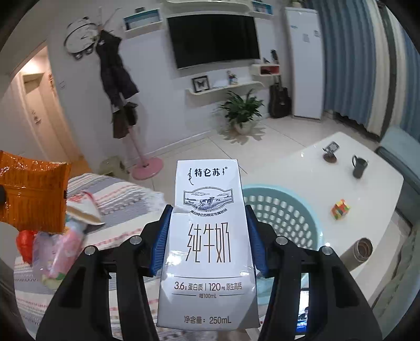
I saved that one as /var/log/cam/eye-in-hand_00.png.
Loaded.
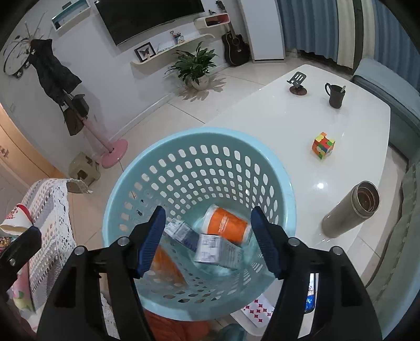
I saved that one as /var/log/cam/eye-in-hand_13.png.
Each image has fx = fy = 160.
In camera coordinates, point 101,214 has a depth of 1.094 m.
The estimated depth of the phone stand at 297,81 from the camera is 0.598 m.
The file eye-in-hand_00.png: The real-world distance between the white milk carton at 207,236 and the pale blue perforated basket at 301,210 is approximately 0.299 m.
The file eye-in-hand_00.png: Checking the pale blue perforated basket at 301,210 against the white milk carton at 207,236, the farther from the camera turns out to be the pale blue perforated basket.
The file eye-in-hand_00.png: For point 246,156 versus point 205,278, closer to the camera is point 205,278.
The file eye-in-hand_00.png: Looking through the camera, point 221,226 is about 0.099 m away.
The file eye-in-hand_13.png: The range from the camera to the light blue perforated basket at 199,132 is 0.255 m.
